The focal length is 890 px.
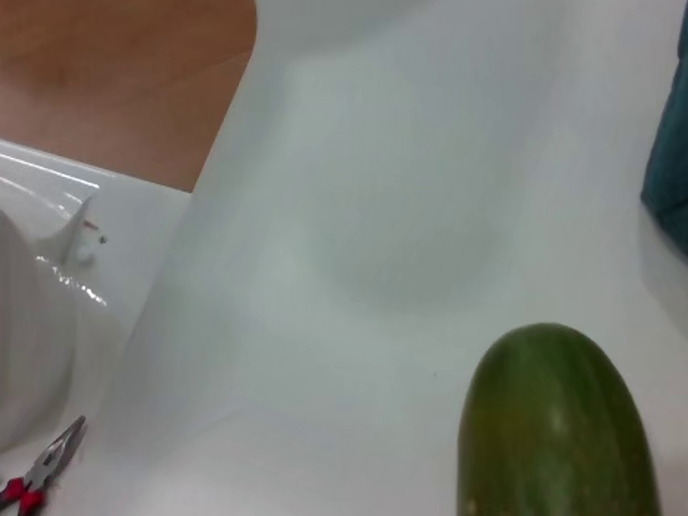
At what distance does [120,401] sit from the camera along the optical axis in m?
0.307

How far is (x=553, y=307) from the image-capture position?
0.314m

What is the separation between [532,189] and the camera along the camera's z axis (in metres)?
0.326

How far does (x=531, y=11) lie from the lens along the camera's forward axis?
0.346m

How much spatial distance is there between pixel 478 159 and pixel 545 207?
1.19 inches

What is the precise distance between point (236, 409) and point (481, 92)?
0.485 feet

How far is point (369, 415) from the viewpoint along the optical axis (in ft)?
1.000

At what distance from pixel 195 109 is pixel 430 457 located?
996 millimetres

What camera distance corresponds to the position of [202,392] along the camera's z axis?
0.308 metres

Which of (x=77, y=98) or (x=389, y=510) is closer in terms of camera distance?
(x=389, y=510)

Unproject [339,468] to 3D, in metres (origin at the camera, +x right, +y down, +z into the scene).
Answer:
(-0.001, 0.071, 0.300)

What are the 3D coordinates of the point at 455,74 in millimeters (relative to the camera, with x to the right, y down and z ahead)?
(42, -69, 340)

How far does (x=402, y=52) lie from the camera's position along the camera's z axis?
34.2 centimetres

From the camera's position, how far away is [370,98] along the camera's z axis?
0.337 meters

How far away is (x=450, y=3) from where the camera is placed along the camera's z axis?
34.8 cm

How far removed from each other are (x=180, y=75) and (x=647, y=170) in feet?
3.315

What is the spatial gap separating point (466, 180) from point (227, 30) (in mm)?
1005

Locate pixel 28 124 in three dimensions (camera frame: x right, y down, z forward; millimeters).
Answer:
(-433, -183, 1240)

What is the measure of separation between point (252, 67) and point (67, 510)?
172 mm

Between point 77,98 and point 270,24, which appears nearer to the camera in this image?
point 270,24
